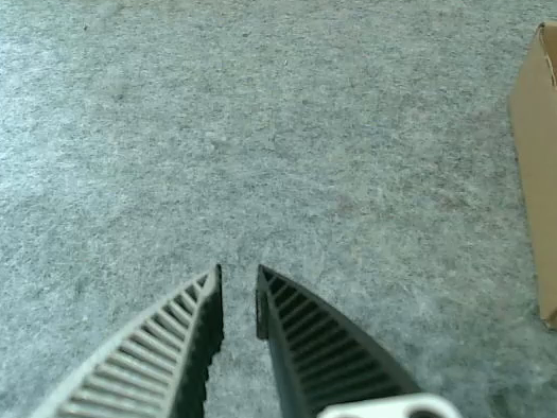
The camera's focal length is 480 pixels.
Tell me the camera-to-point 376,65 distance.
298 millimetres
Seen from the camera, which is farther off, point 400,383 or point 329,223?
point 329,223
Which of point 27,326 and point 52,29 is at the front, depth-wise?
point 27,326
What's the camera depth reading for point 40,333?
206 millimetres
